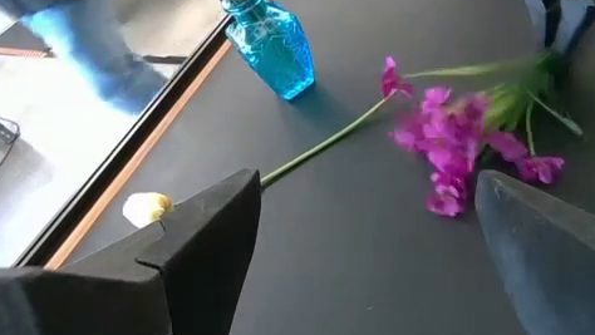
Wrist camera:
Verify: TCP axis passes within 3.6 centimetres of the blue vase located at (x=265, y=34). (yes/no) no
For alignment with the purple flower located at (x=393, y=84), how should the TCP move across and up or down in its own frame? 4.9 centimetres right, 5.7 centimetres down
